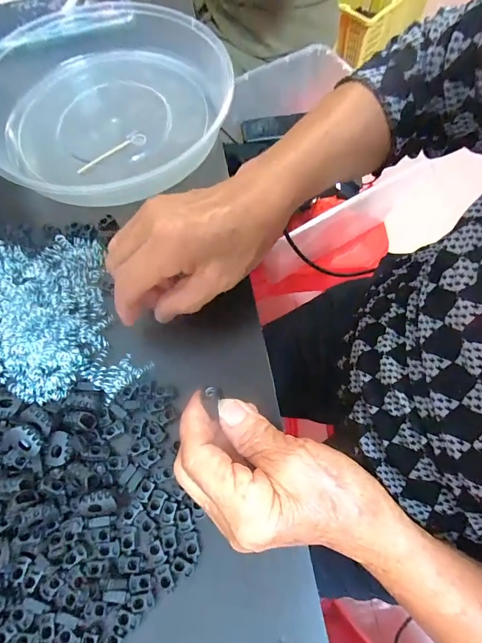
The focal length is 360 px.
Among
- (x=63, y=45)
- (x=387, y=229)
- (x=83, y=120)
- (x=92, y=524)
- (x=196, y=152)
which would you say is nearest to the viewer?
(x=92, y=524)

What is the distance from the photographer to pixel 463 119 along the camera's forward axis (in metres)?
0.27

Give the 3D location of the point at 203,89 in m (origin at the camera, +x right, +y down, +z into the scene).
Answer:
(-0.037, -0.233, 0.377)

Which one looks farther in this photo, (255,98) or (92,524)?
(255,98)

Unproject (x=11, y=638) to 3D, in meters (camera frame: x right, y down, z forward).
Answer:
(-0.131, 0.182, 0.195)

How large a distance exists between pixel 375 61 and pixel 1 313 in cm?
33.2

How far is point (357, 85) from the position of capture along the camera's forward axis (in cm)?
26.7

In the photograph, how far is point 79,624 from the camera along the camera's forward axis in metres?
0.20

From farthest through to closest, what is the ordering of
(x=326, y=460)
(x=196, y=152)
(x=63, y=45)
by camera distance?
(x=63, y=45), (x=196, y=152), (x=326, y=460)

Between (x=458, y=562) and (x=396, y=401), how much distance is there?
0.363 feet

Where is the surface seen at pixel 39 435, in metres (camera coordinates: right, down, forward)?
(-0.127, 0.073, 0.223)

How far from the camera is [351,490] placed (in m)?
0.17

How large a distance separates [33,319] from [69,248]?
0.222ft

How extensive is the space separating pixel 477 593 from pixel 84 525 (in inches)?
8.90

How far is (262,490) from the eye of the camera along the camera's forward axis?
0.528 feet

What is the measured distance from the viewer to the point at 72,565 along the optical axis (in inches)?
8.19

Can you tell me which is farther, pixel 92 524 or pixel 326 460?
pixel 92 524

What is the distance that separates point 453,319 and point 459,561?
14.2 centimetres

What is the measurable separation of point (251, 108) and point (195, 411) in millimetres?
598

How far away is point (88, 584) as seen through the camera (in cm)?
20.2

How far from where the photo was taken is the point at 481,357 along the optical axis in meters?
0.20

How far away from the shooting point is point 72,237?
1.006 ft

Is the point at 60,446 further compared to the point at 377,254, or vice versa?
the point at 377,254
